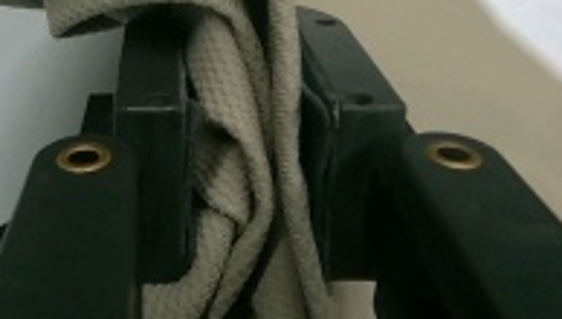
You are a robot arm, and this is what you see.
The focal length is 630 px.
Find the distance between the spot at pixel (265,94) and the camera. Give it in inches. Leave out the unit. 3.7
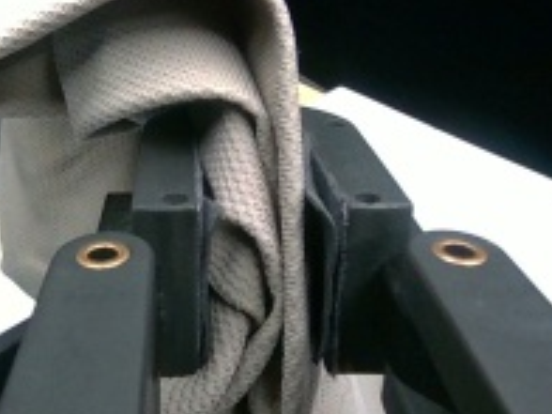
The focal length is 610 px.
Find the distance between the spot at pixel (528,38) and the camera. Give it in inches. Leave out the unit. 40.5
